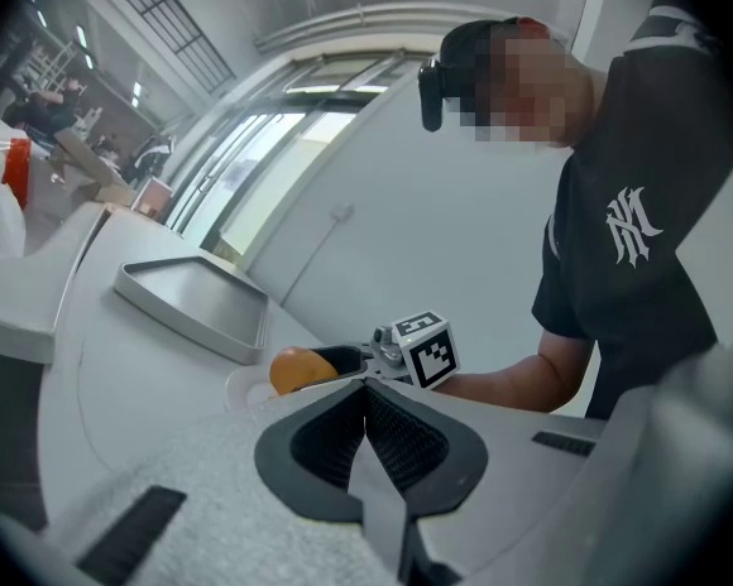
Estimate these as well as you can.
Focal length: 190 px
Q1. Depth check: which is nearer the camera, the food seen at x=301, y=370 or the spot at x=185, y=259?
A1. The food seen at x=301, y=370 is in front.

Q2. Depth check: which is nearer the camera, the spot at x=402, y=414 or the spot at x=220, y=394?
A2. The spot at x=402, y=414 is in front.

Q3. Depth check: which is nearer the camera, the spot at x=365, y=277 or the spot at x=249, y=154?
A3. The spot at x=365, y=277 is in front.

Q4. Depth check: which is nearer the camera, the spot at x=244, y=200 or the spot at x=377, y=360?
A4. The spot at x=377, y=360 is in front.

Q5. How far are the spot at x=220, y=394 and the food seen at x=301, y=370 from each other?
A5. The distance is about 111 mm.

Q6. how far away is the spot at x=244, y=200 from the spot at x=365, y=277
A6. 1575 mm

